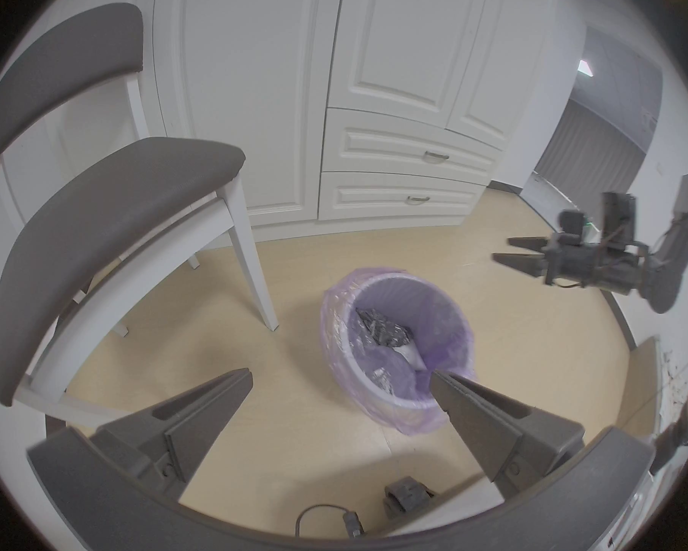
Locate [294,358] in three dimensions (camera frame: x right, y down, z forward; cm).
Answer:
(-12.2, 20.8, 46.3)

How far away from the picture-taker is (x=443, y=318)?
13.77 inches

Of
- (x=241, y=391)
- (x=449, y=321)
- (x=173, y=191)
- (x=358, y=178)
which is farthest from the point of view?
(x=358, y=178)

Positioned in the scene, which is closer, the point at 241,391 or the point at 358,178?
the point at 241,391

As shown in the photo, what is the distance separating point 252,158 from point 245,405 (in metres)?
0.615

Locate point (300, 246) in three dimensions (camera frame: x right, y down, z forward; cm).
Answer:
(-15.9, -10.6, 70.6)

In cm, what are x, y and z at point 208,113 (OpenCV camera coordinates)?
(-31.0, -37.4, 31.3)

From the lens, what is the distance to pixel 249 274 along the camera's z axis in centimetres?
31.0

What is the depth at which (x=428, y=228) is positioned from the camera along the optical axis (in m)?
0.909

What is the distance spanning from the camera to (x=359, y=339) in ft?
0.920

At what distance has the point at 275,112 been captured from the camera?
1.218 feet

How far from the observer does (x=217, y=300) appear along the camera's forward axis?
0.523 metres

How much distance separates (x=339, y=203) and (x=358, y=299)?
0.435 m

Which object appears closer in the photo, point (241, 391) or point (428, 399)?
point (241, 391)

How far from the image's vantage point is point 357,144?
0.500 meters

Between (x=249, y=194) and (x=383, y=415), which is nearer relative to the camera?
(x=383, y=415)

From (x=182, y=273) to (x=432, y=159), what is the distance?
95.5 cm

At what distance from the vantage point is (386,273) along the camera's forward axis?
1.177 feet

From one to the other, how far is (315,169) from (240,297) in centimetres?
43.9

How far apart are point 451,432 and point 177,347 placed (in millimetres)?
757

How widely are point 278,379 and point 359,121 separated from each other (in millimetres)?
693

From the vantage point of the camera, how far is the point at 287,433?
0.352 meters

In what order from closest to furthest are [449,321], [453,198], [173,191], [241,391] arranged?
[241,391] → [173,191] → [449,321] → [453,198]
